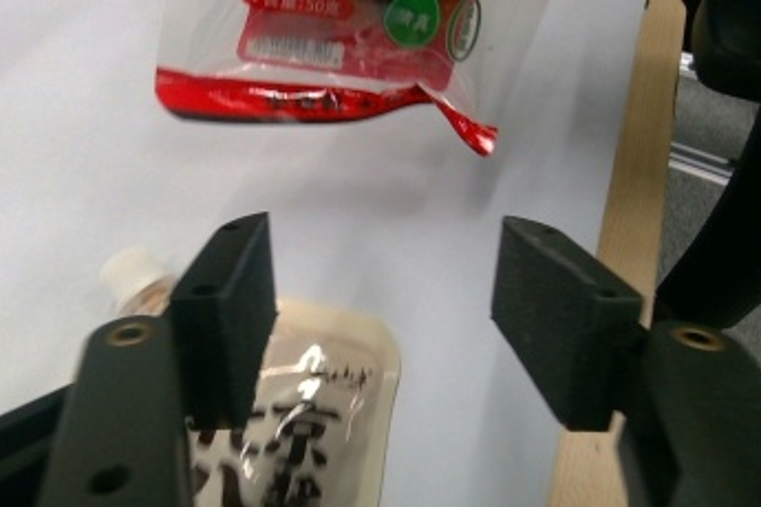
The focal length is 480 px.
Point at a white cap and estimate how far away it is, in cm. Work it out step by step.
Pixel: (131, 270)
Opposite edges: (108, 287), (154, 256)
Apparent size = sqrt((154 - 108)**2 + (287 - 256)**2) = 55 px
Real size ~ 1.7 cm
Depth = focal length * real size / apparent size = 480 * 1.7 / 55 = 14.8 cm
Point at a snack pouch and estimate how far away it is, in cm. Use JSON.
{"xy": [309, 60], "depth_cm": 15.6}
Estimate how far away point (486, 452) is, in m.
0.148
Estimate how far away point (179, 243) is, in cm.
17.5
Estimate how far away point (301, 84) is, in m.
0.157
